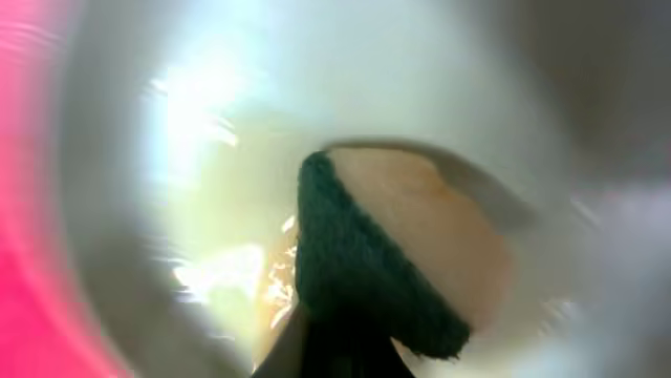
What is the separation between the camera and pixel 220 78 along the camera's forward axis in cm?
7.2

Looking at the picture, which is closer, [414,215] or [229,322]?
[414,215]

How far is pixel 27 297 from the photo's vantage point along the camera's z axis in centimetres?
10.0

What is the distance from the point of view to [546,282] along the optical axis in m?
0.095

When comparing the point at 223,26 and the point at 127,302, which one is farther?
the point at 127,302

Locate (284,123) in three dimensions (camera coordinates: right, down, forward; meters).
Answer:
(-0.012, -0.015, 0.075)

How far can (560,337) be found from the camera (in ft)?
0.335

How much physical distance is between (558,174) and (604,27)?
0.032m

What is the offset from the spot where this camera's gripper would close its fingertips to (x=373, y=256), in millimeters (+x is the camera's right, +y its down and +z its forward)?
(10, -18, -14)

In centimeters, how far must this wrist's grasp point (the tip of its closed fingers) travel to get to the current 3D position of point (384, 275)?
2.2

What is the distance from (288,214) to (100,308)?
0.068m

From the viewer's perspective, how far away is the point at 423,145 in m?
0.078

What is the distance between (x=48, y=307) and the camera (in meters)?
0.101

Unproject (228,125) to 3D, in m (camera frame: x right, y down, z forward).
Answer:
(-0.024, -0.014, 0.077)

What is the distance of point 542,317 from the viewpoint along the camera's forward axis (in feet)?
0.327

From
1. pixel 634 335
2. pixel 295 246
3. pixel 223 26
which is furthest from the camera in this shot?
pixel 634 335

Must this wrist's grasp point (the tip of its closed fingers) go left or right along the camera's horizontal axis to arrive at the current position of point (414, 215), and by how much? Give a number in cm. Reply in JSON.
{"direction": "right", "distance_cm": 2.0}

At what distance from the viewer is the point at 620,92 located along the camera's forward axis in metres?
0.073

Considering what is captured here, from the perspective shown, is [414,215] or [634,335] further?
[634,335]

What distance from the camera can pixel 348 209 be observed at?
80 mm

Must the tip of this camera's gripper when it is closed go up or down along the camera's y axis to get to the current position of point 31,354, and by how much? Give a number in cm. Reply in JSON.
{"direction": "down", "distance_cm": 2.0}

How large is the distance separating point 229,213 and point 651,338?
0.450 feet

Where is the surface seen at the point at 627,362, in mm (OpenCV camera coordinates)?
(97, 58, 113)

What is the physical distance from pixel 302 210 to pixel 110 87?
5.0cm

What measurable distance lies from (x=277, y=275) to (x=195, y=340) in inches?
1.52

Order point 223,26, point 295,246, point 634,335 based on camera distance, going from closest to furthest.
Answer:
point 223,26 < point 295,246 < point 634,335
